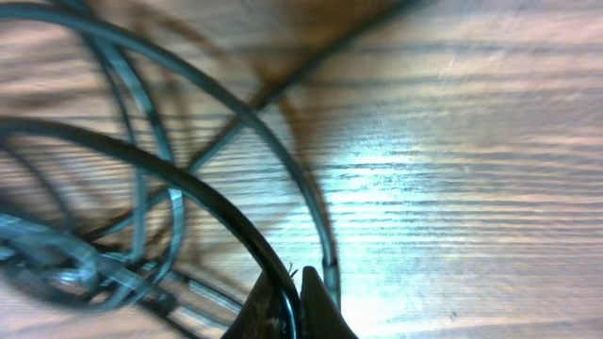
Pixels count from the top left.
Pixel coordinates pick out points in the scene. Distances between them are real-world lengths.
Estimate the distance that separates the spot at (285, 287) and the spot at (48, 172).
That's roughly 4 in.
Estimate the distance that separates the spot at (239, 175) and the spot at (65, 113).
That's roughly 2 in.
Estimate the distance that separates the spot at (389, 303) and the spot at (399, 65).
That's roughly 4 in.
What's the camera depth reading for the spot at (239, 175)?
About 4 in.
